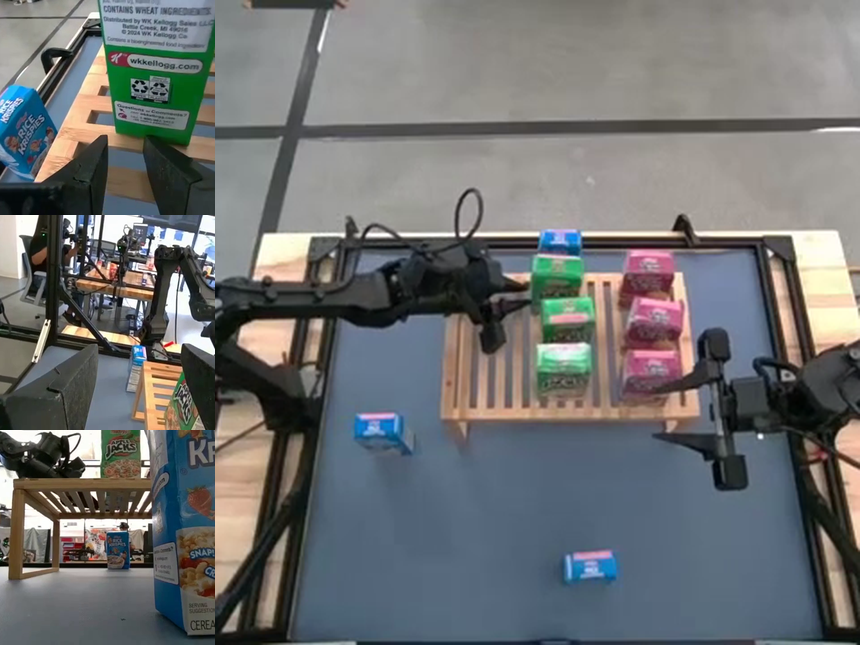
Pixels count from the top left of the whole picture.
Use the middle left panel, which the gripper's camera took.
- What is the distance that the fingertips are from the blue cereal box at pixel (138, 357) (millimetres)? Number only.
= 430
